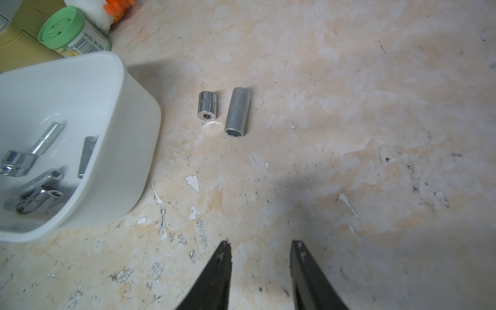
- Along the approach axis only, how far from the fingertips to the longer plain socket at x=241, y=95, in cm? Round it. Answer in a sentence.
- The approach-axis offset between the TCP and the longer plain socket at x=241, y=95 is 12 centimeters.
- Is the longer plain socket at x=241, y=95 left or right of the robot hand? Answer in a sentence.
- In this image, the longer plain socket at x=241, y=95 sits on the gripper's left.
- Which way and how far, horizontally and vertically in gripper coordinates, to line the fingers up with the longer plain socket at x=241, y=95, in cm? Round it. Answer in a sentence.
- The sideways and vertical offset from the gripper's axis to the longer plain socket at x=241, y=95 is 1 centimeter to the left and 6 centimeters up.
